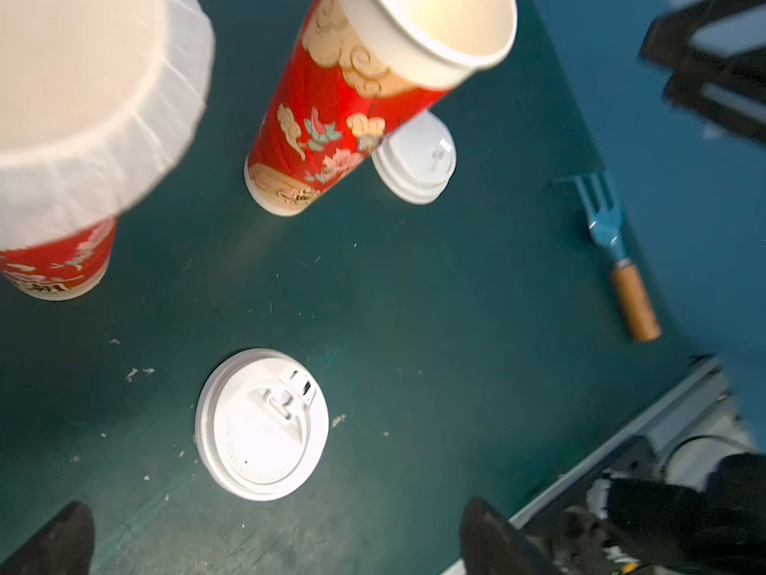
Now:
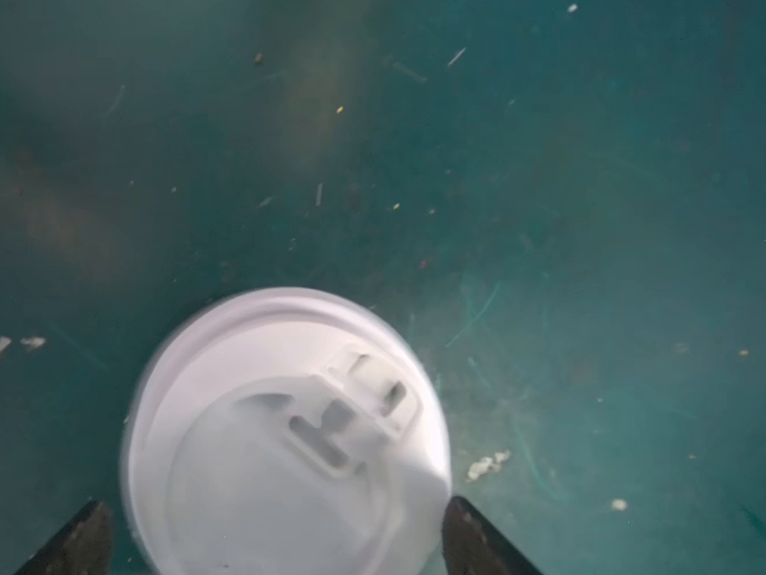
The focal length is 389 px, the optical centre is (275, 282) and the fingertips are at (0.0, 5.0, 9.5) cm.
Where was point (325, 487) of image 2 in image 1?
[282, 424]
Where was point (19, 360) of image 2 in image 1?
[142, 378]
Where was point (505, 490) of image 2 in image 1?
[346, 430]
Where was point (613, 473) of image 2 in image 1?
[382, 421]
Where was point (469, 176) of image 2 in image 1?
[325, 303]
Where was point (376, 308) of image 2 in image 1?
[294, 356]
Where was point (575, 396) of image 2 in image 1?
[367, 391]
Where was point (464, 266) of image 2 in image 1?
[325, 339]
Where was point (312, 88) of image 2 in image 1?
[265, 265]
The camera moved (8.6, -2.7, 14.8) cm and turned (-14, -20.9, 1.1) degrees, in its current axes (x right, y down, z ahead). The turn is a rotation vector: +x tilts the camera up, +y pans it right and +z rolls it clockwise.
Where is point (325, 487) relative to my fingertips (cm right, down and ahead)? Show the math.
Same point in image 1: (282, 424)
Lens distortion: small
Corrected for the turn = (282, 424) rotated by (14, 20.9, -1.1) degrees = (429, 327)
Disparity in y = 327 - 487 = -160 px
Pixels from centre = 327 - 282 = 45 px
Depth = (focal length · move down - pixels from centre · move ahead) / disparity = (389 · (-2.7) - 45 · 14.8) / (-160) = (-1050.3 - 666) / (-160) = -1716.3 / (-160) = 10.7 cm
Right of the camera ≈ 1.4 cm
Down from the camera ≈ 5.3 cm
From the fingertips = (right, down, depth) - fingertips = (1.4, 5.3, 10.7) - (0.0, 5.0, 9.5) = (1.4, 0.3, 1.2) cm
Is that point where the fingertips would close? maybe
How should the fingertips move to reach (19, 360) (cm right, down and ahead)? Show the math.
Same point in image 1: (142, 378)
Lens distortion: small
Corrected for the turn = (142, 378) rotated by (14, 20.9, -1.1) degrees = (292, 279)
Disparity in x = 292 - 19 = 273 px
Pixels from centre = 292 - 275 = 17 px
Depth = (focal length · move right - pixels from centre · move ahead) / disparity = (389 · 8.6 - 17 · 14.8) / 273 = (3345.4 - 251.6) / 273 = 3093.8 / 273 = 11.3 cm
Right of the camera ≈ -7.4 cm
Down from the camera ≈ 2.1 cm
From the fingertips = (right, down, depth) - fingertips = (-7.4, 2.1, 11.3) - (0.0, 5.0, 9.5) = (-7.4, -2.9, 1.8) cm
Is that point where the fingertips would close? no
